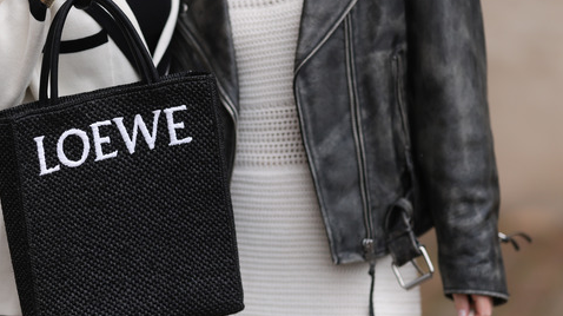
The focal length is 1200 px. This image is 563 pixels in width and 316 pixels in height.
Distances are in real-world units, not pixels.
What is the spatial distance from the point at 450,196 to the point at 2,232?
3.05 feet

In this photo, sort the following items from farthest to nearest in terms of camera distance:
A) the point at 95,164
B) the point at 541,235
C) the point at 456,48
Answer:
1. the point at 541,235
2. the point at 456,48
3. the point at 95,164

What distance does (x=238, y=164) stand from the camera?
8.60ft

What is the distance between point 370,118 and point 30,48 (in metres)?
0.74

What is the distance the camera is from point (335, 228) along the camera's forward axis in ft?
8.22

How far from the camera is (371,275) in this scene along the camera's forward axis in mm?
2540

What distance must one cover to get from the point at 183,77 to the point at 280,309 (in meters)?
0.67

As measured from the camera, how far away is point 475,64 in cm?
254

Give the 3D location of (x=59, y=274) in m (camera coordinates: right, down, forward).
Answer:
(-0.39, 0.21, 2.11)

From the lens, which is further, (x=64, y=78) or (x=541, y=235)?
(x=541, y=235)

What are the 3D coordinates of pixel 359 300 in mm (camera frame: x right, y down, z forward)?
(167, 304, 2566)

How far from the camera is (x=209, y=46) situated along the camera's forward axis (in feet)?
8.44

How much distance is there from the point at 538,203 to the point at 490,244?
166 inches

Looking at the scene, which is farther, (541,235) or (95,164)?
(541,235)

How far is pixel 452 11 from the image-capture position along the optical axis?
249cm

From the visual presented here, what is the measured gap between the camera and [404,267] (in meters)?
2.62

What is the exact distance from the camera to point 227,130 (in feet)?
8.43

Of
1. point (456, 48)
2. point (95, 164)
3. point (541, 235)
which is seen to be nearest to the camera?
point (95, 164)

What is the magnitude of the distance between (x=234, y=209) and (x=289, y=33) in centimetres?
41

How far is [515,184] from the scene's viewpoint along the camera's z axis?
21.9ft

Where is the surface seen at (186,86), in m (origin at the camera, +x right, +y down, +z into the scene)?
(-0.17, -0.13, 2.19)

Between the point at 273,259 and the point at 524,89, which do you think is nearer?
the point at 273,259

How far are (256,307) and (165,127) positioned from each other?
626mm
